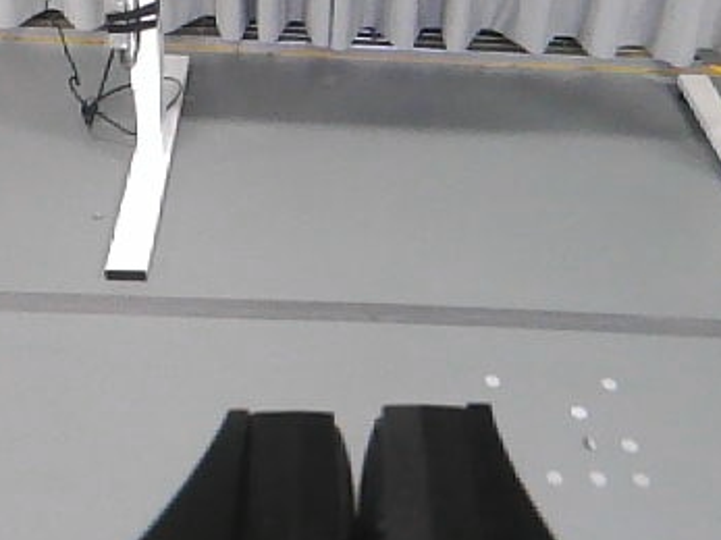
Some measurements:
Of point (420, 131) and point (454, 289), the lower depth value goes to point (454, 289).
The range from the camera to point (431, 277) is 156 centimetres.
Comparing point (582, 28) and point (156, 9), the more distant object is point (582, 28).
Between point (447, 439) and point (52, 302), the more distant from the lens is point (52, 302).
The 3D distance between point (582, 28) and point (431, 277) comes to 84 centimetres.
